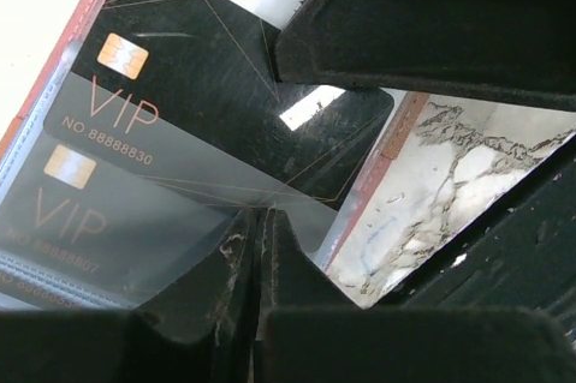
- Please report the left/right offset of the dark VIP credit card at x=168, y=88 from the gripper. (in cm)
- 2.7 cm to the left, approximately.
- How far does the arm still need to advance before the fingertips are even with the dark VIP credit card at x=168, y=88, in cm?
- Approx. 3.1 cm.
